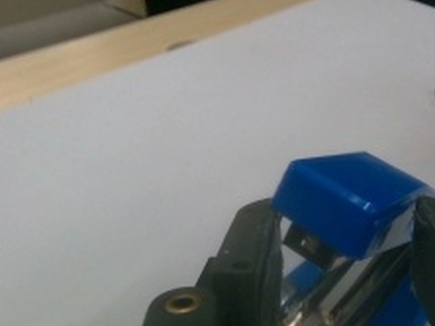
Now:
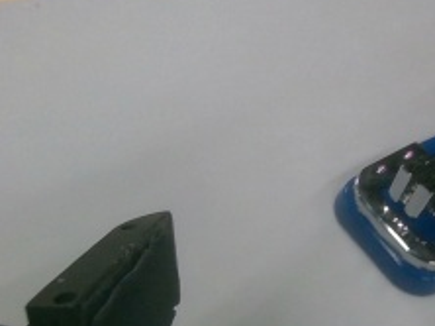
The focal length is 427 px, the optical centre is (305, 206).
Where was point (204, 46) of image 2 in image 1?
[27, 203]
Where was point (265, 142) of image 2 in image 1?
[105, 317]
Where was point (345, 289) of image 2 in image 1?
out of view
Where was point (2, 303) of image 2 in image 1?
out of view
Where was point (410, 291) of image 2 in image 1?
out of view
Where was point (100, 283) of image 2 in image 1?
on the gripper
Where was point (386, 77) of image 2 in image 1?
[250, 191]
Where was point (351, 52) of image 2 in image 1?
[208, 170]
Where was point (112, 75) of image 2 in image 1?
out of view
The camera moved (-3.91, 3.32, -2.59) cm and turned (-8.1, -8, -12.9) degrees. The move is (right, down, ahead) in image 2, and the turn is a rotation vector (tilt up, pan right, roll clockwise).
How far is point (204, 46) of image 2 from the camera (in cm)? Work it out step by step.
In image 1: (27, 203)
Lens distortion: small
Without the rotation = (27, 203) rotated by (8.1, 8, 12.9) degrees = (114, 93)
Disparity in x = 114 - 204 = -90 px
Pixels from centre = 114 - 305 = -191 px
Depth = (focal length · move right - pixels from centre · move ahead) / disparity = (427 · (-3.91) - (-191) · (-2.59)) / (-90) = (-1669.57 - 494.69) / (-90) = -2164.26 / (-90) = 24.0 cm
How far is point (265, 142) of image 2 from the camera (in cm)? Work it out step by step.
In image 1: (105, 317)
Lens distortion: small
Without the rotation = (105, 317) rotated by (8.1, 8, 12.9) degrees = (165, 213)
Disparity in x = 165 - 265 = -100 px
Pixels from centre = 165 - 305 = -140 px
Depth = (focal length · move right - pixels from centre · move ahead) / disparity = (427 · (-3.91) - (-140) · (-2.59)) / (-100) = (-1669.57 - 362.6) / (-100) = -2032.17 / (-100) = 20.3 cm
